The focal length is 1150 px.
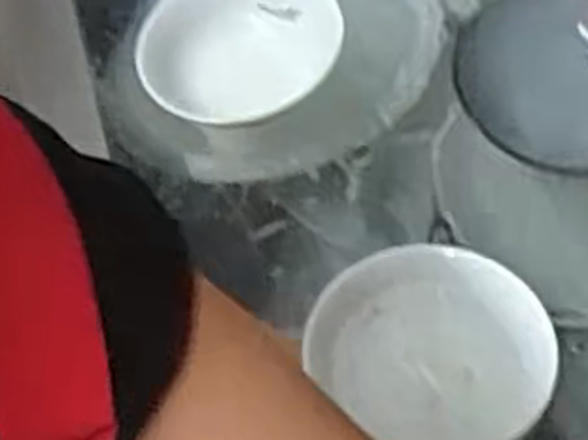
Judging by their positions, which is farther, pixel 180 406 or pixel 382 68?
pixel 382 68

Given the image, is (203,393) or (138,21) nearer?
(203,393)

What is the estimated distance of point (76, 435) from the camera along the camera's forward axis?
1.040 ft

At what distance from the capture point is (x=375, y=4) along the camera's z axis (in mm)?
784

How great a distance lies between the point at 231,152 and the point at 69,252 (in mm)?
429

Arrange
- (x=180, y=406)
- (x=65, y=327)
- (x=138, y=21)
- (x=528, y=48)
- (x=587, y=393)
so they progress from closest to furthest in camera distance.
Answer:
(x=65, y=327)
(x=180, y=406)
(x=587, y=393)
(x=528, y=48)
(x=138, y=21)

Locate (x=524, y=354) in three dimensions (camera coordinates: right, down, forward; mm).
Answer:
(123, 72, 614)

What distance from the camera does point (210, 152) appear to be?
0.745 metres

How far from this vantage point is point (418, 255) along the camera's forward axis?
0.639 m

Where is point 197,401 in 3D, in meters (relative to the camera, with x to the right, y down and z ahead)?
(-0.033, 0.062, 0.391)

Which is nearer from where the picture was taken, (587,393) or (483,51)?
(587,393)

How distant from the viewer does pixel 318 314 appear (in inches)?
25.32

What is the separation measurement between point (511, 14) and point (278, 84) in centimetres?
15.9

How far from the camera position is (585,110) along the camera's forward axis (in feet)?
2.300

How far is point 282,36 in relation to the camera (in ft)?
2.546

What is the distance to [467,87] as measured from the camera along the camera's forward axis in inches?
27.21

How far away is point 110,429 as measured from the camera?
33.0 cm

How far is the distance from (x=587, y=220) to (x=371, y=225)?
0.405 feet

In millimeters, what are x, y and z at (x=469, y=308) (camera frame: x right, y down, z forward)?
(96, 48, 627)

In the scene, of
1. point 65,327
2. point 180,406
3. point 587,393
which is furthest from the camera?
point 587,393

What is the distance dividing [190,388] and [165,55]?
1.442ft

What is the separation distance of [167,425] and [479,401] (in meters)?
0.268

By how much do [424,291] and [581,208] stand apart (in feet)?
0.362
